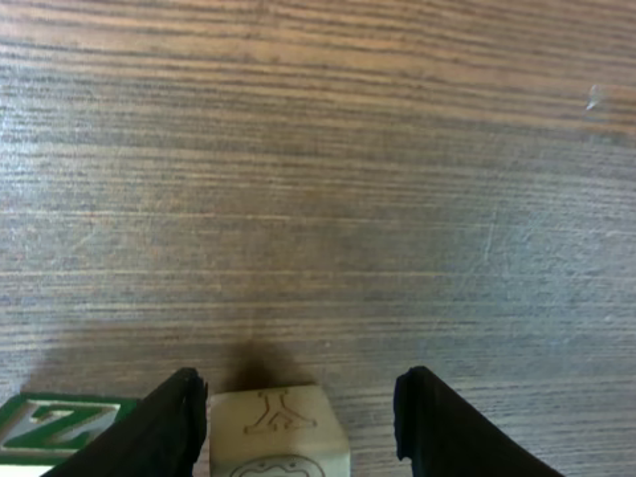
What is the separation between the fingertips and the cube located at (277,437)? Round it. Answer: 1 cm
